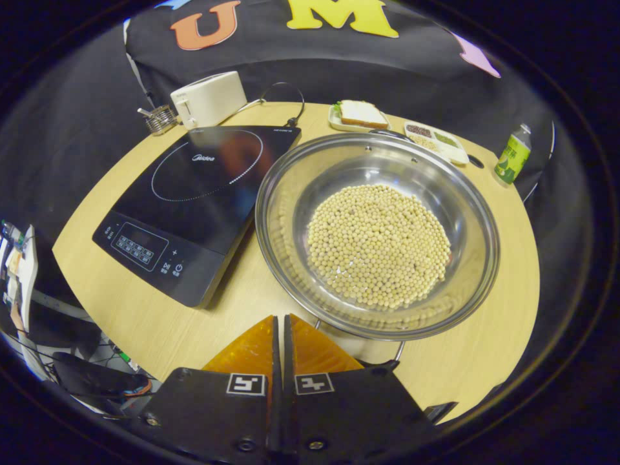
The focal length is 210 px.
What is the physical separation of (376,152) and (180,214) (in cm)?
29.2

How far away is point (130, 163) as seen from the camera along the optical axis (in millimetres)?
387

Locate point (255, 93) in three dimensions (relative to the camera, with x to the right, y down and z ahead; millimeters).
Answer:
(-157, -528, 531)

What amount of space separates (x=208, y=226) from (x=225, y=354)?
6.71 inches

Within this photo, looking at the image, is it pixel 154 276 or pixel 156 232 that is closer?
pixel 154 276

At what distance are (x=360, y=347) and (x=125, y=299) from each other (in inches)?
12.93

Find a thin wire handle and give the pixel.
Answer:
(356,345)

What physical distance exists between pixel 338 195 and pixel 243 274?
6.93 inches

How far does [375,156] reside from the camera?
11.22 inches

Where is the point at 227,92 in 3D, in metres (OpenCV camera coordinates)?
(-0.208, -0.450, 0.418)

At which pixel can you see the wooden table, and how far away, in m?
(166, 322), 0.193 m

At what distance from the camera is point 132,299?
0.663 ft

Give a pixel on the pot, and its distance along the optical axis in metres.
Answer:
(378,232), 0.257 metres

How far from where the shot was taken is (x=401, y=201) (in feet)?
0.929

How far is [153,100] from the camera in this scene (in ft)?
1.484

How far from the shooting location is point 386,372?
0.212 feet

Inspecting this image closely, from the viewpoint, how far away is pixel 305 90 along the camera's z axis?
0.561 m

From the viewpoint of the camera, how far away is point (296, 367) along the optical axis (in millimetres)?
79

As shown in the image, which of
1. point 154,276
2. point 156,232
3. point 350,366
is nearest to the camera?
point 350,366

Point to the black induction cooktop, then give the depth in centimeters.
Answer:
(192,206), 23.0 centimeters

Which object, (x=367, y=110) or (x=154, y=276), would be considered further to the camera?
(x=367, y=110)
